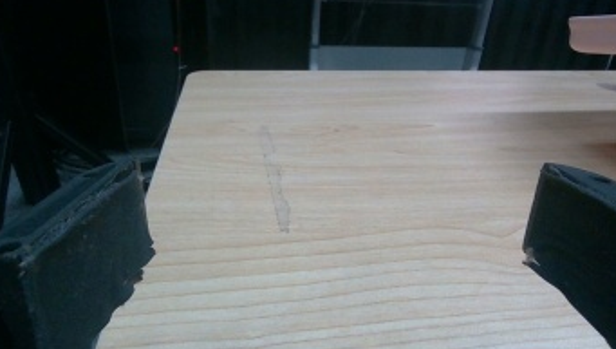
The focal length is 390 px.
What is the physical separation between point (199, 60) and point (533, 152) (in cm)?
103.7

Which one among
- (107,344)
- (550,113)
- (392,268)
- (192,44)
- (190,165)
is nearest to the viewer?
(107,344)

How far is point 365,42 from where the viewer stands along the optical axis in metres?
1.242

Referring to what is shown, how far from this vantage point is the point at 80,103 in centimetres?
120.4

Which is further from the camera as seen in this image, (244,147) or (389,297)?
(244,147)

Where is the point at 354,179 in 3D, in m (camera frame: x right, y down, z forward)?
(0.040, 0.004, 0.336)

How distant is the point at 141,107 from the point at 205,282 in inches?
45.32

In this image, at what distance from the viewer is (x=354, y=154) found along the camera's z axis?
0.376 m

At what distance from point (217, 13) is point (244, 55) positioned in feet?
0.466

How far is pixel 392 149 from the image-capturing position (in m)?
0.388

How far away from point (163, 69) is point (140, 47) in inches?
3.55

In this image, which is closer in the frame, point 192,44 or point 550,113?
point 550,113

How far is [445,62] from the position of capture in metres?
1.300

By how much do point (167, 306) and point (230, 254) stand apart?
5.1 cm

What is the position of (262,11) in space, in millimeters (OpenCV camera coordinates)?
(-135, -485, 1149)

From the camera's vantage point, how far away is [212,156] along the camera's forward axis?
36.0 centimetres

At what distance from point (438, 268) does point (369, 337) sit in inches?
2.84

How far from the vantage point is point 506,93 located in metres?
0.547

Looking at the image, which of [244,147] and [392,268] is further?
[244,147]

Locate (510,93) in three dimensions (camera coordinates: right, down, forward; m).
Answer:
(0.282, -0.114, 0.548)

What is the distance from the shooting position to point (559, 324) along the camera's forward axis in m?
0.217

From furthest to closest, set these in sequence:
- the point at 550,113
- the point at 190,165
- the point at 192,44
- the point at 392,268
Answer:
the point at 192,44
the point at 550,113
the point at 190,165
the point at 392,268

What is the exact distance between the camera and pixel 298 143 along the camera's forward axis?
1.283ft
